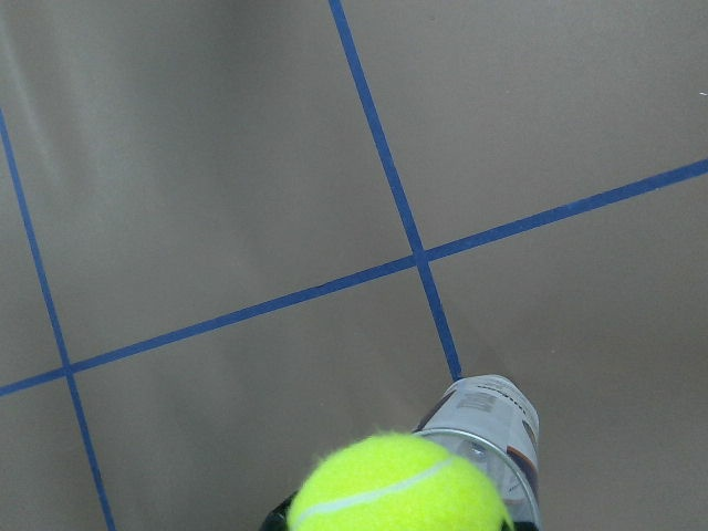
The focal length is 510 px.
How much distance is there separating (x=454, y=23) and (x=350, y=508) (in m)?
0.395

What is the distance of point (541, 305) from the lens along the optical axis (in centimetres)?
40.8

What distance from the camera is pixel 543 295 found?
0.407 metres

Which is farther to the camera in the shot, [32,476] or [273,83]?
[32,476]

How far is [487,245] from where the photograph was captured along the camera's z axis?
418 millimetres

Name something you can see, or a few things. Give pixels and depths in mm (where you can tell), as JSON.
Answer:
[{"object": "ball", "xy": [397, 488], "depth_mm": 140}, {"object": "holder", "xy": [492, 420]}]

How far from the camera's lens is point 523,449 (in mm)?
282

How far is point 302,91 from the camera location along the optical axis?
0.460 m

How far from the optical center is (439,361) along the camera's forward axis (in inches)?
17.03

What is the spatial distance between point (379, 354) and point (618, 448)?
20.1 centimetres

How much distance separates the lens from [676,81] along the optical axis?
0.375m

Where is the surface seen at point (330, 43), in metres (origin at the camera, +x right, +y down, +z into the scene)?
(-0.021, -0.194, 0.450)

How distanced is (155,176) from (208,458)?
28.4cm

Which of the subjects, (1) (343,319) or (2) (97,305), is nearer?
(1) (343,319)

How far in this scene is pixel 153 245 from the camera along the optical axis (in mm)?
512

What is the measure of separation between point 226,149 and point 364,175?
13.9 cm

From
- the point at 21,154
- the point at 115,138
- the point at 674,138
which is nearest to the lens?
the point at 674,138

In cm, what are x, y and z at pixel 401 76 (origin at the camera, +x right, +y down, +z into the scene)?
(4.0, -15.9, 43.4)
